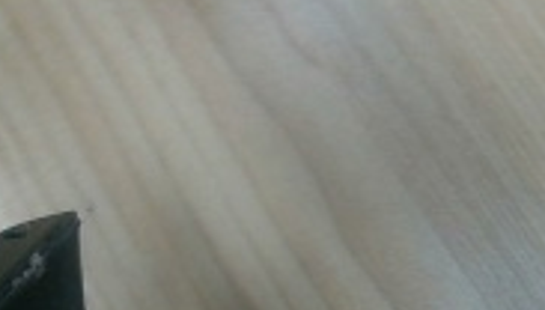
Please report the distance between the lens and the point at (120, 171). (in cm) Tell me briefly.
Its depth is about 14.7cm.

Find the distance between the point at (460, 153) and the point at (4, 46). (in cm) Tell me briefly.
Close to 11.0cm.

Taking depth into account, what's the distance between the point at (260, 40) and the point at (454, 114)? (in cm) Tell me briefly.
That's roughly 5.0cm.

Depth reading at the point at (466, 37)? (in cm) Tell me briefly.
It's 16.5cm away.

Along the viewing direction, how far away is the point at (260, 40)? (in cm) Tell me briefly.
About 15.8cm from the camera.

Depth of the point at (528, 216) from the viewer? (in cm) Tell me briefly.
About 15.7cm from the camera.

Depth to the point at (460, 153), please. (in cm) Tell me briefly.
The depth is 15.8cm.

